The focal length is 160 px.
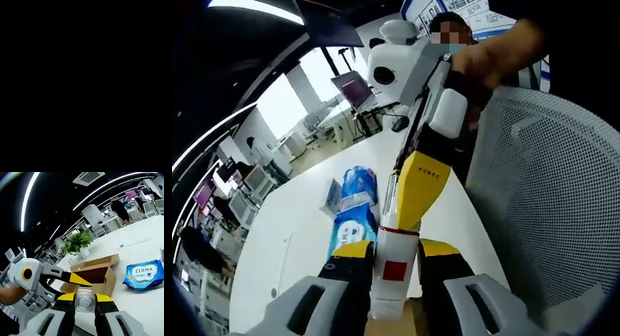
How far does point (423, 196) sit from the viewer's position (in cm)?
9.3

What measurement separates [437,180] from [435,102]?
0.05m

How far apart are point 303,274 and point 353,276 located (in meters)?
0.40

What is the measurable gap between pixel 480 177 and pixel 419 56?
0.24 m

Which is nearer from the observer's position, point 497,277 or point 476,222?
point 497,277

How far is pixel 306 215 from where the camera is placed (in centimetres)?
49.8

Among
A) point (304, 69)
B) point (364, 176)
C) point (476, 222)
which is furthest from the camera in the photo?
point (304, 69)

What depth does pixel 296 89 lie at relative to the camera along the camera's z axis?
3846 millimetres

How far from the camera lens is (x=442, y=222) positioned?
0.29m

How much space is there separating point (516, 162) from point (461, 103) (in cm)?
15.5

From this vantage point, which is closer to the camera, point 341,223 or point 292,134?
point 341,223

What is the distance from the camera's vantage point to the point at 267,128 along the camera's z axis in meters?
4.10

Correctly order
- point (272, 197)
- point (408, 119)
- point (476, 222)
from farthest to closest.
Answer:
point (272, 197), point (408, 119), point (476, 222)

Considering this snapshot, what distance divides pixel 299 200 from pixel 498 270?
2.394ft

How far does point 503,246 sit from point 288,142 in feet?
16.98

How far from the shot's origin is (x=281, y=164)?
3362 millimetres

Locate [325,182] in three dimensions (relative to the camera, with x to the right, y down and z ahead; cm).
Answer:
(-29.1, 6.0, 61.4)

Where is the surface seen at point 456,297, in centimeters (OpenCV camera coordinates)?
(2.3, 5.0, 4.3)

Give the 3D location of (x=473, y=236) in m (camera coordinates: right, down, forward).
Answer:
(0.137, 0.121, 0.240)

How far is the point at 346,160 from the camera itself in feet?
2.24

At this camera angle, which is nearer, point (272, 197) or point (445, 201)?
point (445, 201)

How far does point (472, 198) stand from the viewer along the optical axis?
307 millimetres

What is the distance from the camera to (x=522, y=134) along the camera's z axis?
16.0cm
